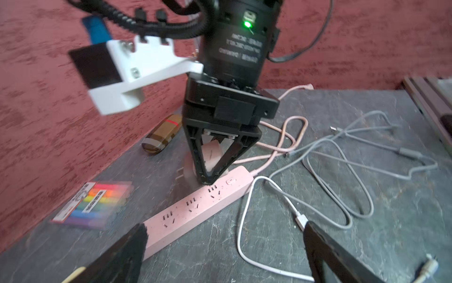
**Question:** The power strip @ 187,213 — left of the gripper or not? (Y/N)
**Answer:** Y.

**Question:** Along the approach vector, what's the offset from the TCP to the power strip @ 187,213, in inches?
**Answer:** 4.7 in.

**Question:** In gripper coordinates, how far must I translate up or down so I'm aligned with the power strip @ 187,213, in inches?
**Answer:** Down 5.1 in.

